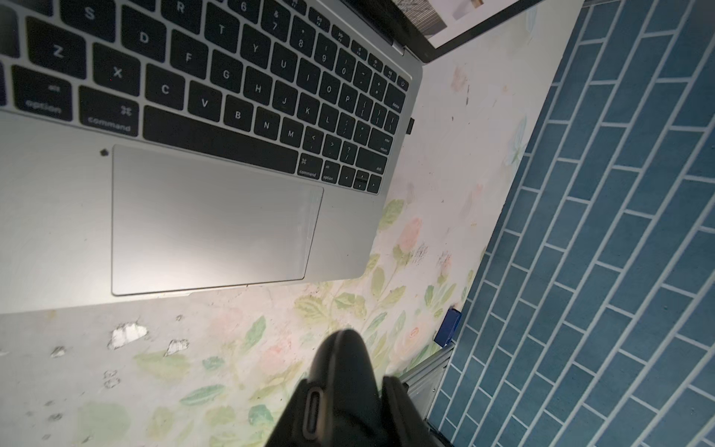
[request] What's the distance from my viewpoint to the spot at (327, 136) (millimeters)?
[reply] 203
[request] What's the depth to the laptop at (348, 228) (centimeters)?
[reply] 25.9
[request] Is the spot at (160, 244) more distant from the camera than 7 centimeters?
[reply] yes
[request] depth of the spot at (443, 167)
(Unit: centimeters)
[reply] 33.9
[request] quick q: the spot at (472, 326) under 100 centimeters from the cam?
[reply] yes
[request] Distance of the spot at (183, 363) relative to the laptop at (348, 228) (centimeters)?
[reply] 18.1
